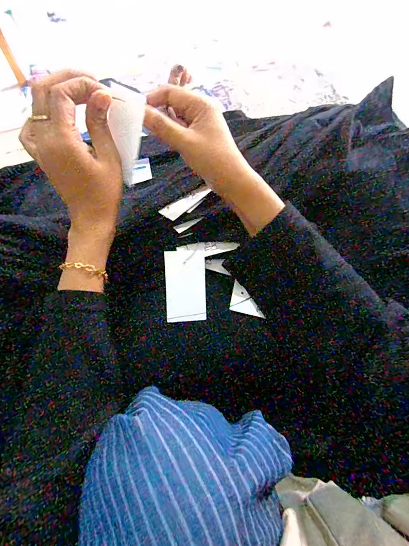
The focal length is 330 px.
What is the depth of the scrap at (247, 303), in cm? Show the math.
Endpoints: (235, 279), (264, 318)
True span ≈ 5.6 cm
Span in the image = √((264 − 235)² + (318 − 279)²) = 49 px
Distance = focal length × true span ÷ span in the image = 330 × 5.6 ÷ 49 = 37.7 cm
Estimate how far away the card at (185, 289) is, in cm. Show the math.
Endpoints: (183, 246), (187, 321)
True span ≈ 8.6 cm
Span in the image = √((187 − 183)² + (321 − 246)²) = 75 px
Distance = focal length × true span ÷ span in the image = 330 × 8.6 ÷ 75 = 37.8 cm
